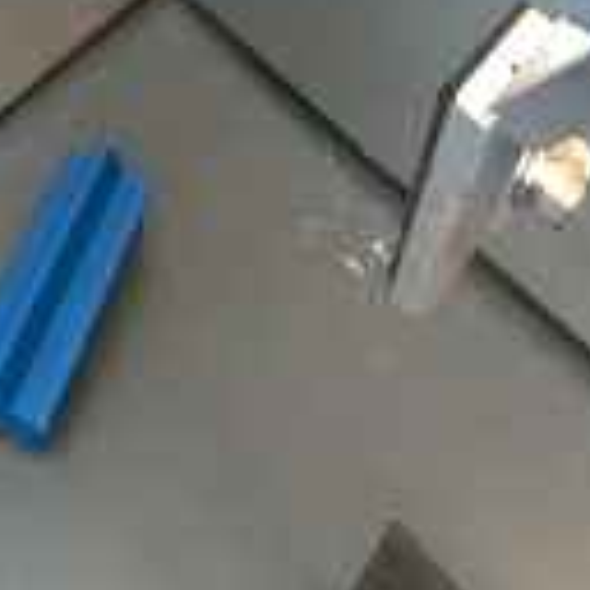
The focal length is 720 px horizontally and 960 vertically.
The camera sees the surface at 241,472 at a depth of 11.8 inches.
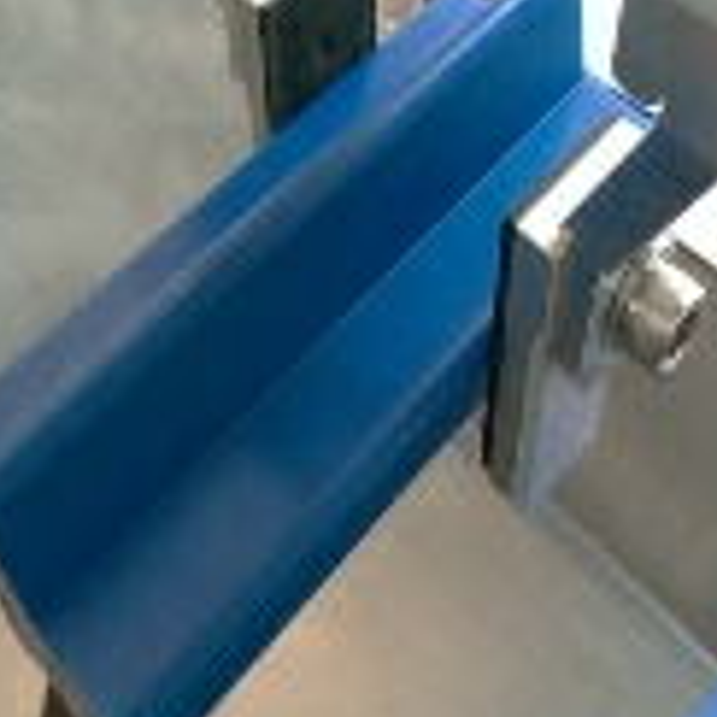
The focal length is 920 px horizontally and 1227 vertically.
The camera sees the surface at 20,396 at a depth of 4.1 inches.
